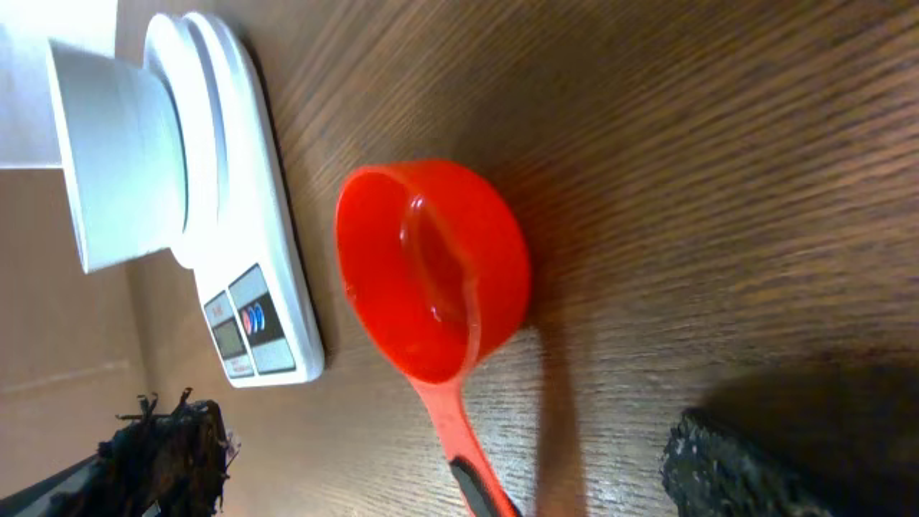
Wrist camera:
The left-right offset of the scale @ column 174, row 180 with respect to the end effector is 5.7 inches left.
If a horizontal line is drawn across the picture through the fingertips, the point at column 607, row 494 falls below it.
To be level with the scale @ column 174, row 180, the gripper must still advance 6.3 inches.
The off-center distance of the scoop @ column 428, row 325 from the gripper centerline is 0.3 inches left.
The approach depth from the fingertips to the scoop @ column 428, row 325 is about 1.8 inches.
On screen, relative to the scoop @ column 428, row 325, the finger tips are lower.
